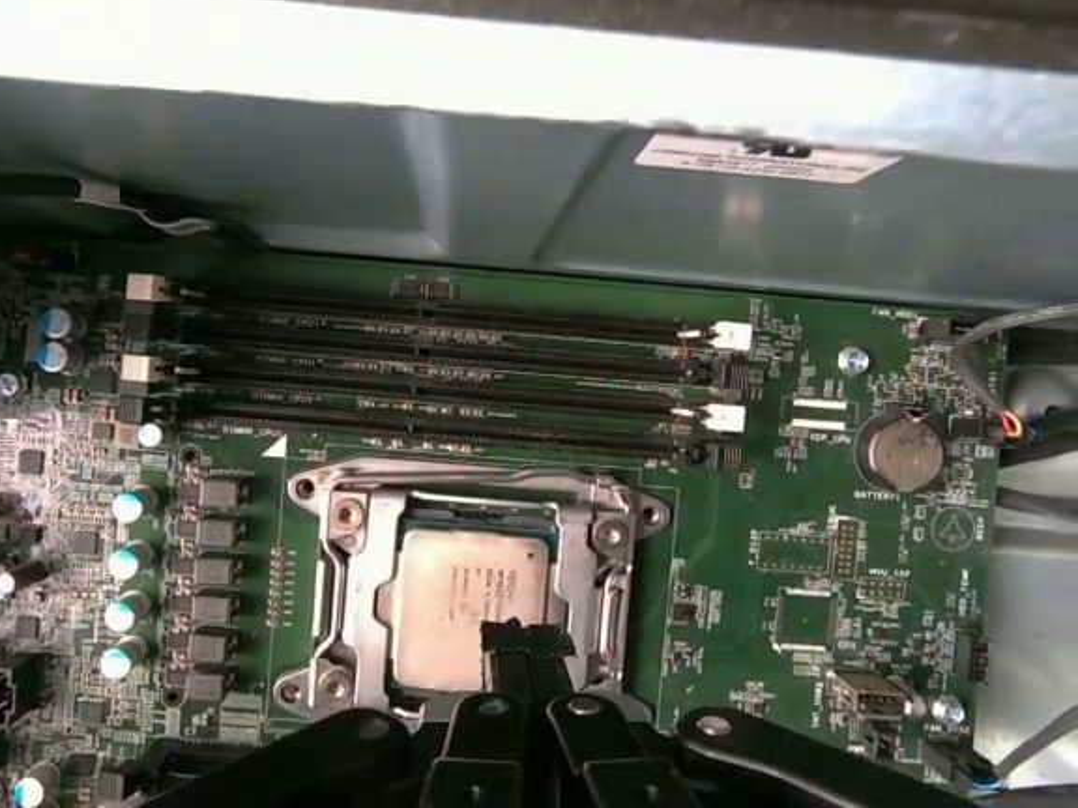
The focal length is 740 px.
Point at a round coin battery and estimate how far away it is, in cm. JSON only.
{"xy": [903, 451], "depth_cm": 19.8}
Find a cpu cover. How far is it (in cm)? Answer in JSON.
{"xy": [476, 505], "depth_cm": 20.0}
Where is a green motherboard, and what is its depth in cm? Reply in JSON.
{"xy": [779, 621], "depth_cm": 20.4}
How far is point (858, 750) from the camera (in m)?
0.204
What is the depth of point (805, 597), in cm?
20.4
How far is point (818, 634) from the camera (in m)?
0.204
